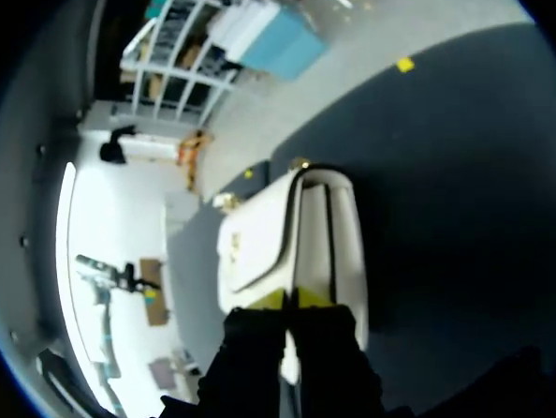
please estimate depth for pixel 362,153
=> 6.4 inches
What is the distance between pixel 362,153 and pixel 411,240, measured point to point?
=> 3.4 inches
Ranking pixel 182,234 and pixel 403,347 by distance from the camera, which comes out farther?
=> pixel 182,234
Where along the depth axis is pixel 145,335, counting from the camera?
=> 82.6 inches
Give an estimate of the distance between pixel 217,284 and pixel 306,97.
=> 56.3 inches
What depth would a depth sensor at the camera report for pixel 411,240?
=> 4.9 inches
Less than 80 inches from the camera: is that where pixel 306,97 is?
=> yep
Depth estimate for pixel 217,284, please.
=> 16.0 inches
